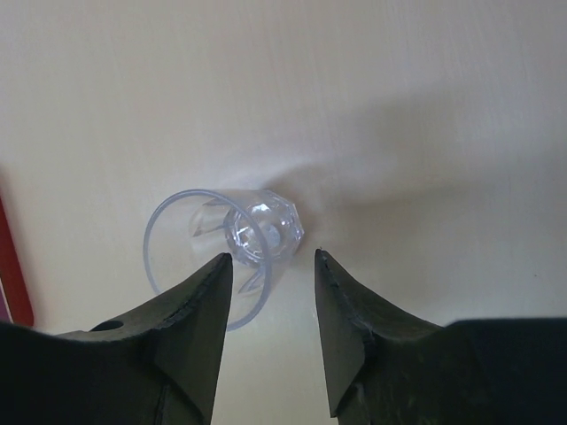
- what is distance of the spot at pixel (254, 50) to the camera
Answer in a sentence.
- I'd estimate 0.199 m.
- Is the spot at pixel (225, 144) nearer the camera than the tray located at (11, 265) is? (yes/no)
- Yes
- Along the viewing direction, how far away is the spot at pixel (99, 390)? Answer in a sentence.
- I'd say 0.048 m.
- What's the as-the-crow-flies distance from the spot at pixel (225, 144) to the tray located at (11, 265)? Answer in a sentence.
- It's about 0.232 m.
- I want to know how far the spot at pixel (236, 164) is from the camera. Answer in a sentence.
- It's 0.215 m away.
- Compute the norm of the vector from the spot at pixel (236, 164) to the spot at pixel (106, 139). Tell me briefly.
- About 0.105 m, straight-line.
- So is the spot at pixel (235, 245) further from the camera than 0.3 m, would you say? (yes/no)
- No
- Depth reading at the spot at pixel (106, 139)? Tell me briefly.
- Depth: 0.248 m.
